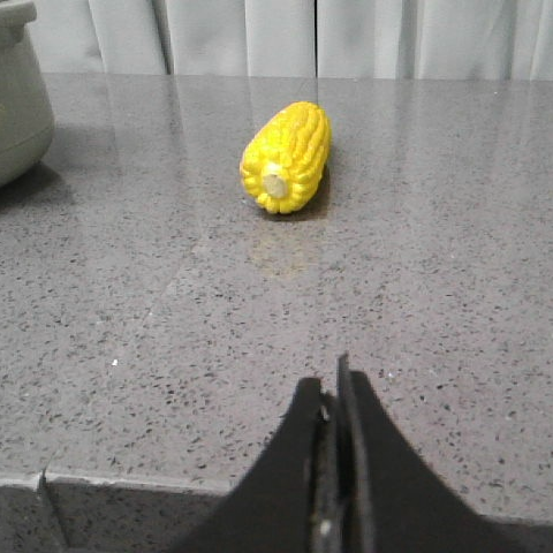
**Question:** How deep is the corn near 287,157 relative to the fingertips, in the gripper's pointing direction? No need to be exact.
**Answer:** About 25 cm along the axis.

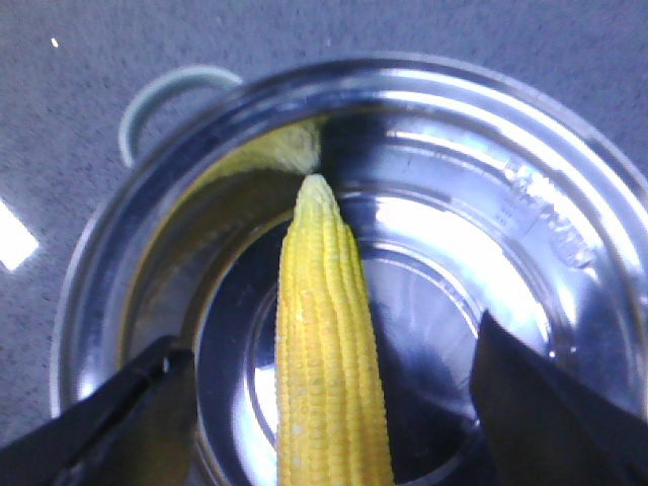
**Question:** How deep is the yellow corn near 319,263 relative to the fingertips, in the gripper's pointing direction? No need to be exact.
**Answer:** About 11 cm along the axis.

